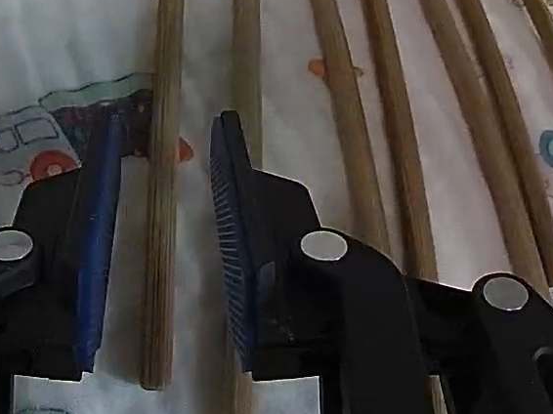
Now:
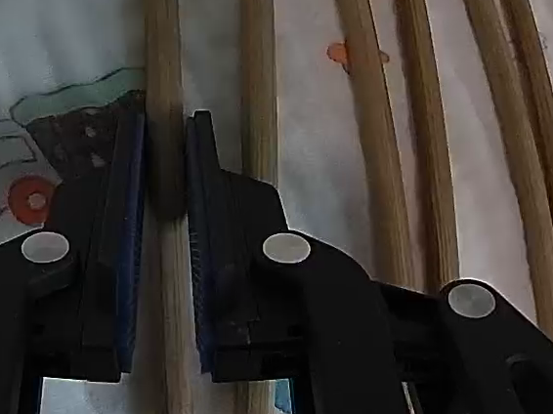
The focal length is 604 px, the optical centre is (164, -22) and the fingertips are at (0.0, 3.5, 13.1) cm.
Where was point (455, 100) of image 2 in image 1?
[424, 106]
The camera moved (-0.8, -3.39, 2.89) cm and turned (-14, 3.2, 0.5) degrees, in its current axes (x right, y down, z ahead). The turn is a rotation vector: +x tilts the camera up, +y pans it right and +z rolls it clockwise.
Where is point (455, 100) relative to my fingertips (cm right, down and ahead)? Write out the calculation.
Match in image 1: (424, 106)
Lens distortion: large, but it mostly cancels out here
With the camera's turn undone = (424, 106) rotated by (14, -3.2, -0.5) degrees = (380, -47)
Disparity in y = -47 − 100 = -147 px
Pixels from centre = -47 − (-22) = -25 px
Depth = (focal length × move down − pixels from centre × move ahead) ÷ disparity = (604 × (-3.39) − (-25) × 2.89) ÷ (-147) = (-2047.56 − (-72.25)) ÷ (-147) = -1975.31 ÷ (-147) = 13.4 cm
Right of the camera ≈ 7.1 cm
Down from the camera ≈ 3.0 cm
From the fingertips = (right, down, depth) − fingertips = (7.1, 3.0, 13.4) − (0.0, 3.5, 13.1) = (7.1, -0.5, 0.3) cm
Is that point where the fingertips would close? no
